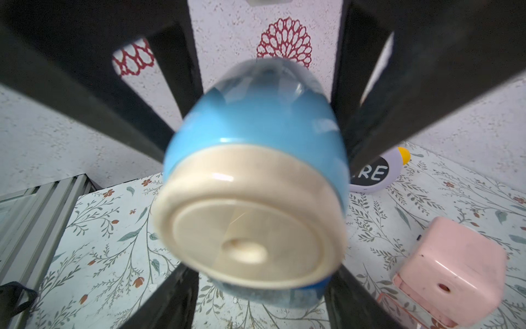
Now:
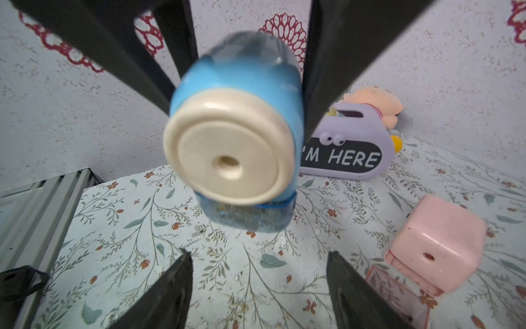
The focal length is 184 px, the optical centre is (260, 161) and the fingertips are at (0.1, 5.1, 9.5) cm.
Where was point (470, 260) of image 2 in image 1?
[492, 296]
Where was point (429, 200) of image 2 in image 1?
[442, 222]
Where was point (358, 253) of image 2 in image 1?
[365, 274]
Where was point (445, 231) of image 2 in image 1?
[462, 261]
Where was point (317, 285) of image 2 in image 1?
[321, 311]
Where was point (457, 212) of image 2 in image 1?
[473, 238]
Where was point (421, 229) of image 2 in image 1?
[436, 258]
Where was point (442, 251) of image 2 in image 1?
[460, 284]
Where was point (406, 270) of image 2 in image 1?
[416, 296]
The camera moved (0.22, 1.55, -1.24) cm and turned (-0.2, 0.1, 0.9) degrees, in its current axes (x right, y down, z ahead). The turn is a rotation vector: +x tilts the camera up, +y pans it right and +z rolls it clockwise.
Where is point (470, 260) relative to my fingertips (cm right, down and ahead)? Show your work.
Same point in image 1: (492, 296)
Lens distortion: small
Corrected for the turn = (492, 296) rotated by (0.2, -0.1, -0.9) degrees = (493, 291)
Disparity in y = 291 − 260 = 31 px
Pixels from centre = 291 − 161 = 130 px
Depth = (focal length × move down − pixels from centre × move ahead) ÷ disparity = (184 × 1.55 − 130 × (-1.24)) ÷ 31 = (285.2 − (-161.2)) ÷ 31 = 446.4 ÷ 31 = 14.4 cm
Right of the camera ≈ 16.5 cm
Down from the camera ≈ 7.3 cm
Offset = (right, down, depth) − fingertips = (16.5, 7.3, 14.4) − (0.1, 5.1, 9.5) = (16.4, 2.2, 4.9) cm
Would closing now pinch that exact spot? no
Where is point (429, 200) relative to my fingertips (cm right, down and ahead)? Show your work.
Same point in image 1: (442, 222)
Lens distortion: small
Corrected for the turn = (442, 222) rotated by (0.2, -0.1, -0.9) degrees = (442, 218)
Disparity in y = 218 − 200 = 18 px
Pixels from centre = 218 − 161 = 57 px
Depth = (focal length × move down − pixels from centre × move ahead) ÷ disparity = (184 × 1.55 − 57 × (-1.24)) ÷ 18 = (285.2 − (-70.68)) ÷ 18 = 355.88 ÷ 18 = 19.8 cm
Right of the camera ≈ 18.2 cm
Down from the camera ≈ 3.9 cm
Offset = (right, down, depth) − fingertips = (18.2, 3.9, 19.8) − (0.1, 5.1, 9.5) = (18.1, -1.2, 10.3) cm
Would closing now pinch that exact spot? no
